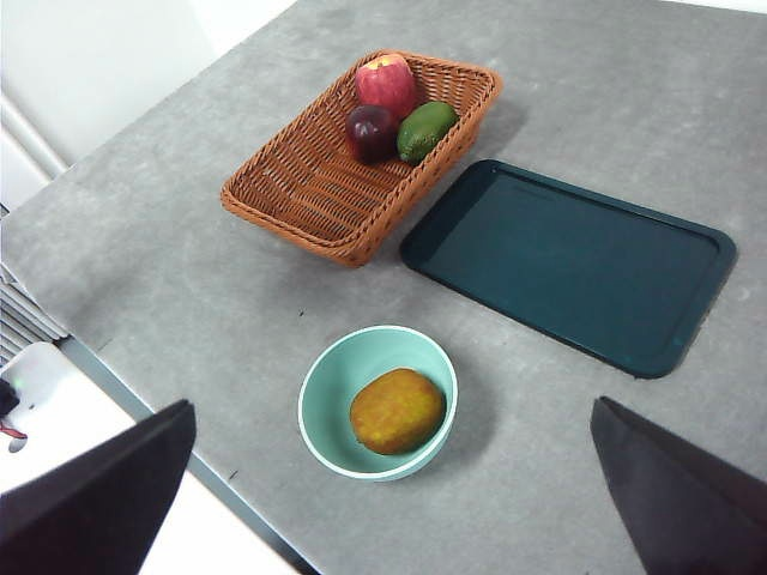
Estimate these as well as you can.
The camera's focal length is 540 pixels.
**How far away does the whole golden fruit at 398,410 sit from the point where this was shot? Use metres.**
0.394 metres

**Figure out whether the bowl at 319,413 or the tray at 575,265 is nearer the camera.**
the bowl

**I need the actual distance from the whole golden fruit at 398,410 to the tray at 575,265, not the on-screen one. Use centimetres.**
21.5 centimetres

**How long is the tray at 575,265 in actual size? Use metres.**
0.269 metres

